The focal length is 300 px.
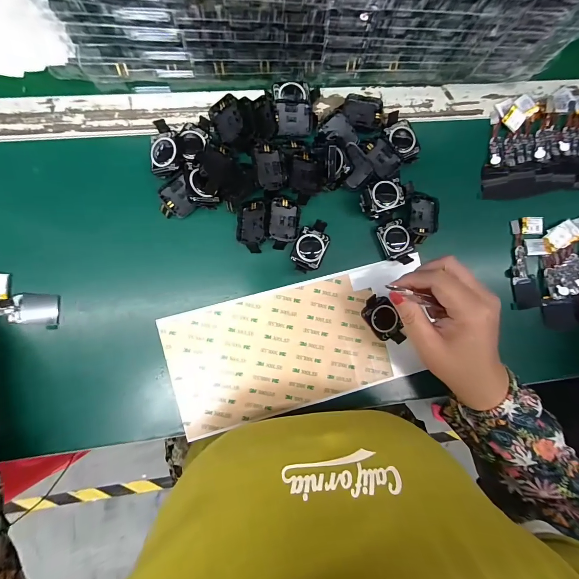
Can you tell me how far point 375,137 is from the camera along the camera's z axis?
31.2 cm

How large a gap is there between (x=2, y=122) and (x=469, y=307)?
446 millimetres

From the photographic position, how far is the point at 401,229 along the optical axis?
321 mm

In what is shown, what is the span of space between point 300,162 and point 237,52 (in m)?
0.118

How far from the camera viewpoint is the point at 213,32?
26.2 centimetres

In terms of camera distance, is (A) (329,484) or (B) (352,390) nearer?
(A) (329,484)

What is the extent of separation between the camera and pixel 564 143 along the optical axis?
1.104ft

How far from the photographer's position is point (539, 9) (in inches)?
10.13

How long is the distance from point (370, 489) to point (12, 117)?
0.450m

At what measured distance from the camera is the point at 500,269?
34.2 cm

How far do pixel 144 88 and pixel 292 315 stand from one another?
0.274 m

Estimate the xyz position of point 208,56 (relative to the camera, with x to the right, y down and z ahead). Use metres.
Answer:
(-0.077, -0.220, 0.284)

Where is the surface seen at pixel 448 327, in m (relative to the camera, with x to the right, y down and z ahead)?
(0.124, 0.030, 0.234)

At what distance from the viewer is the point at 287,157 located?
28.9cm

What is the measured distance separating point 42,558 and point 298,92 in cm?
136.0

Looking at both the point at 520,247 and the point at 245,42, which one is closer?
the point at 245,42

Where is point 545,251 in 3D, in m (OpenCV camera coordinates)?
(0.282, -0.042, 0.331)

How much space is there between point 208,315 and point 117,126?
20.7 centimetres

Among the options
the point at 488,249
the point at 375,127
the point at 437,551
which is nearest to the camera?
the point at 437,551

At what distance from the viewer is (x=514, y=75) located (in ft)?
1.054

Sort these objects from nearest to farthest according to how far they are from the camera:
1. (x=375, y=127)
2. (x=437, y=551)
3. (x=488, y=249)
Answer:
(x=437, y=551) < (x=375, y=127) < (x=488, y=249)

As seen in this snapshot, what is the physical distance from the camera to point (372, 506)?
202 millimetres
